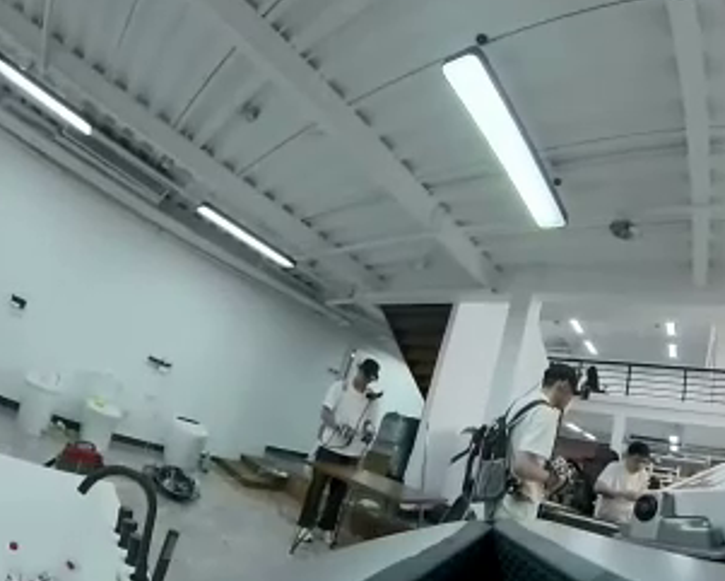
The distance from the camera to point 254,83 is 2.6 m.
Comparing point 649,25 and point 307,442, the smaller distance from the camera belongs to point 649,25.
Point 579,292 lies at roughly 2.8 m from the camera.
The distance between the lens and point 497,239 is 3.1 m.
